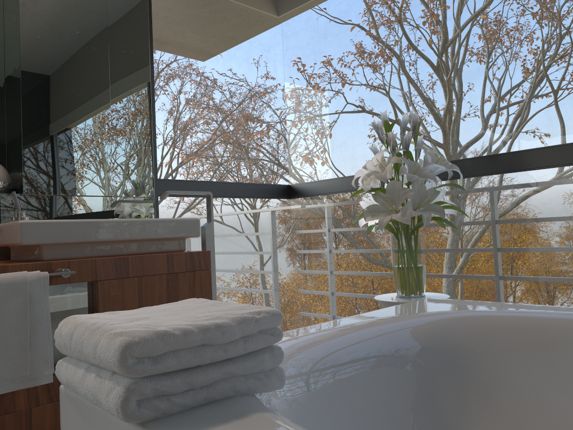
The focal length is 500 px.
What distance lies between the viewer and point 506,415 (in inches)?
52.0

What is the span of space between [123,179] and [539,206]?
122 inches

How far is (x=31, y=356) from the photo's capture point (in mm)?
1577

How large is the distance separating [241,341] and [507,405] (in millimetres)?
897

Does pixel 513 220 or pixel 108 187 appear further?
pixel 513 220

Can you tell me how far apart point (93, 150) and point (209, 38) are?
681 centimetres

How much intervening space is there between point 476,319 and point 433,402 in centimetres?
29

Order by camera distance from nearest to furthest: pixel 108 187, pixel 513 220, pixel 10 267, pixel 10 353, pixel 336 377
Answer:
pixel 336 377
pixel 10 353
pixel 10 267
pixel 108 187
pixel 513 220

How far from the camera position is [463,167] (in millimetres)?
2371

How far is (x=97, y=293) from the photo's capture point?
1838 mm

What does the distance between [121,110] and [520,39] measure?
727 inches

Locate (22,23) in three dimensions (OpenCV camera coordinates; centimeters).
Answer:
(-114, -80, 213)

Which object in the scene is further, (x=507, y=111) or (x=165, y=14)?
(x=507, y=111)

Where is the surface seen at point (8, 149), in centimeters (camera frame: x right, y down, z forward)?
(-126, -27, 225)

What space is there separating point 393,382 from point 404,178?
3.45ft

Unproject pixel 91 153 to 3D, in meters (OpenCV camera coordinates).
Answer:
(-0.91, -0.26, 2.30)

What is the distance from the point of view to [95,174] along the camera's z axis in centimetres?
231

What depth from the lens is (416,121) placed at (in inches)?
78.7

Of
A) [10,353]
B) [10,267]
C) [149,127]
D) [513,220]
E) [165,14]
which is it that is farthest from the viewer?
[165,14]

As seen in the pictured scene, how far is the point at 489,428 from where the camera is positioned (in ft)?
4.30

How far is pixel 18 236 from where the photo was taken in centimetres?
173

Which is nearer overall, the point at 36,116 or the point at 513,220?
the point at 36,116

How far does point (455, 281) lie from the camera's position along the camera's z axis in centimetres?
1402
